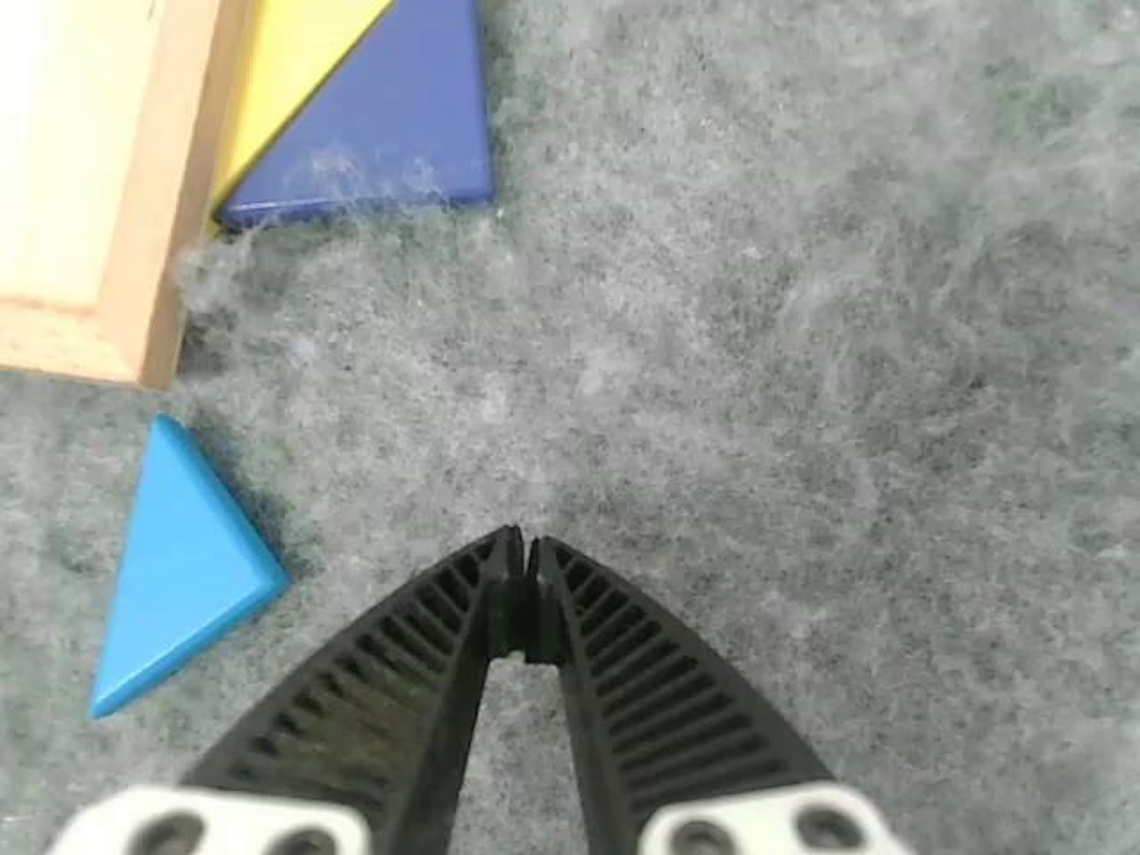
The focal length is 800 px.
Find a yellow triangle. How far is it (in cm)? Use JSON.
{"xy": [287, 61], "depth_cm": 14.0}
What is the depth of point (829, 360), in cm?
14.5
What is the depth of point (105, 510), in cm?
13.7
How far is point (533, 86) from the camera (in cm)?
14.9
